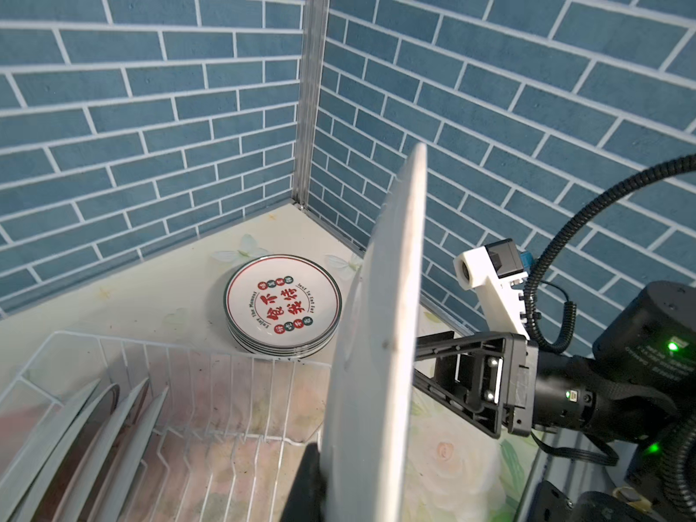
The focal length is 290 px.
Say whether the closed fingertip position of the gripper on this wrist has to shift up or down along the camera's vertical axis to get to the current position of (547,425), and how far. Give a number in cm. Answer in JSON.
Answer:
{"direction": "down", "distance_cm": 6.6}

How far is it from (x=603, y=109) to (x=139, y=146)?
26.82 inches

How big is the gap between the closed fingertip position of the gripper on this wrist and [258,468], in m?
0.350

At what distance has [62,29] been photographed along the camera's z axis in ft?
1.196

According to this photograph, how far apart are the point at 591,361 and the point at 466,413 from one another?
115mm

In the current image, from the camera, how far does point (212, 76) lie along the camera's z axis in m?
0.527

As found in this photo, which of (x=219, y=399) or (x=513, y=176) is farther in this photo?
(x=513, y=176)

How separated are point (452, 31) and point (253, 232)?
50.5 cm

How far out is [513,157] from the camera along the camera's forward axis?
1.621 feet

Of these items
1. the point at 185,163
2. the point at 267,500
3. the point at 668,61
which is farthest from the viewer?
the point at 185,163

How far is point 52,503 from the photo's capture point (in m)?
0.194

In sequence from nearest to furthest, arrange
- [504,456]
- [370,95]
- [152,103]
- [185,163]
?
[504,456], [152,103], [185,163], [370,95]

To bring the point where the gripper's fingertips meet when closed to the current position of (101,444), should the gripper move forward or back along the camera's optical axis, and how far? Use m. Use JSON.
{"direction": "forward", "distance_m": 0.129}

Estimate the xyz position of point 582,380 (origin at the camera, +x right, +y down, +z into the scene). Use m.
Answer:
(0.184, 0.089, 0.235)

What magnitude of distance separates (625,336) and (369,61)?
22.72 inches

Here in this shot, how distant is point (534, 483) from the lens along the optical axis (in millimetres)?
418

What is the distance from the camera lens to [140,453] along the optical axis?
22.1cm

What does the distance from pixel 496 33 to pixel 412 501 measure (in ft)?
2.018

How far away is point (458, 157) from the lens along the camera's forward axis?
550mm

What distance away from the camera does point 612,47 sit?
1.284 ft

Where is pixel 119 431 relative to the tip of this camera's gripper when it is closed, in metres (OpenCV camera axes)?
(-0.193, 0.080, 0.143)

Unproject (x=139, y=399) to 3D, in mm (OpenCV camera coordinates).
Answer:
(-205, 127, 267)

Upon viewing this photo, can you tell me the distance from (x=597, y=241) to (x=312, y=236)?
0.524 meters

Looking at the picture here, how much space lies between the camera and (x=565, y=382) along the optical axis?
0.235 meters

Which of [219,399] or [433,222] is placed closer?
[219,399]

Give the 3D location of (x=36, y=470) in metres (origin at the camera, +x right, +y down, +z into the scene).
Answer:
(-0.239, 0.149, 0.198)

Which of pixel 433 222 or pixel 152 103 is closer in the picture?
pixel 152 103
